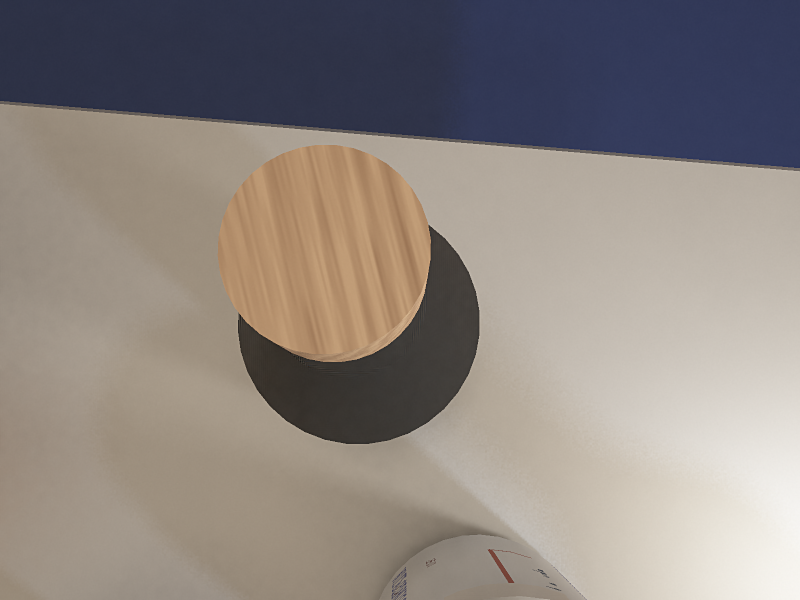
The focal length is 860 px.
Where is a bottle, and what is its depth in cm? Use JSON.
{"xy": [346, 296], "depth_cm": 12.0}
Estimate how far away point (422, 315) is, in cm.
16.1
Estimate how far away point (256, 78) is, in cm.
106.9
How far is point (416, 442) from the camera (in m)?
0.34
